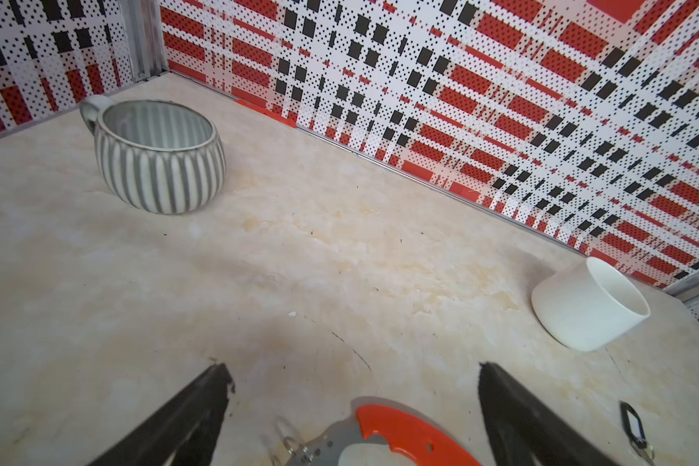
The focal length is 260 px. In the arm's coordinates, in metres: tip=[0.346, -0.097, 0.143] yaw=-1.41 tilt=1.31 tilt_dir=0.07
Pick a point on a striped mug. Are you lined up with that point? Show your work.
Striped mug: pixel (152, 169)
Going straight down, the gripper lands at: (283, 454)
Error right in the image ≈ -0.151 m
Error up in the image ≈ 0.159 m
Image right, in the arm's axes = (cos(yaw), sin(yaw)) = (cos(-1.41), sin(-1.41)) = (0.160, -0.987)
Image up, in the arm's axes = (-sin(yaw), cos(yaw)) = (0.987, 0.160)
Move = error right · image right + error up · image up = -0.151 · (0.160, -0.987) + 0.159 · (0.987, 0.160) = (0.133, 0.174) m
Goal = tip + move = (0.346, -0.097) + (0.133, 0.174) = (0.479, 0.077) m
Length of the move = √(0.133² + 0.174²) = 0.219 m
Lined up (within 0.02 m)? 0.219 ≥ 0.02, so no
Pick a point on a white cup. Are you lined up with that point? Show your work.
White cup: pixel (590, 305)
Going straight down, the gripper lands at: (283, 454)
Error right in the image ≈ 0.324 m
Error up in the image ≈ 0.137 m
Image right, in the arm's axes = (cos(yaw), sin(yaw)) = (cos(-1.41), sin(-1.41)) = (0.160, -0.987)
Image up, in the arm's axes = (-sin(yaw), cos(yaw)) = (0.987, 0.160)
Move = error right · image right + error up · image up = 0.324 · (0.160, -0.987) + 0.137 · (0.987, 0.160) = (0.187, -0.298) m
Goal = tip + move = (0.346, -0.097) + (0.187, -0.298) = (0.533, -0.395) m
Length of the move = √(0.187² + (-0.298)²) = 0.352 m
Lined up (within 0.02 m)? 0.352 ≥ 0.02, so no
